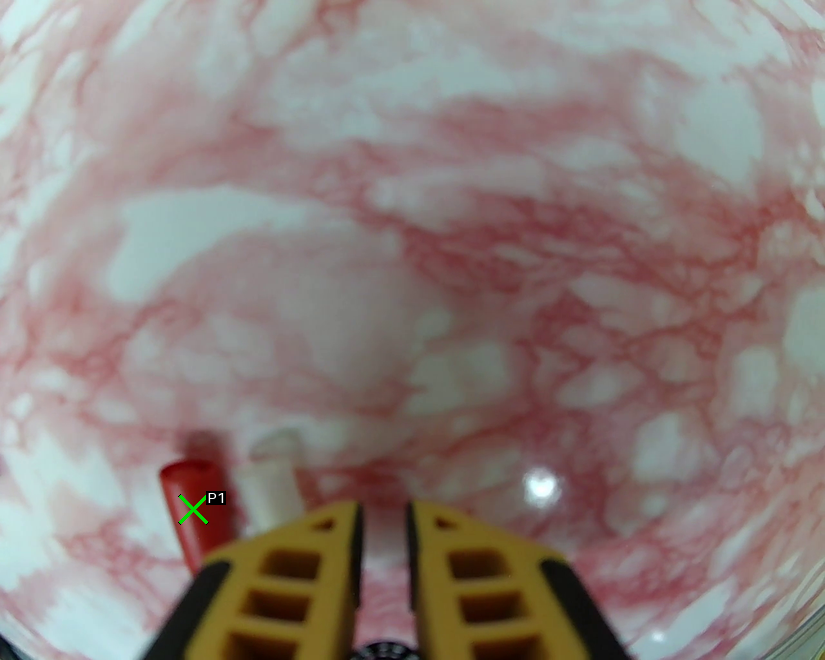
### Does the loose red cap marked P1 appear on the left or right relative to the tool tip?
Left

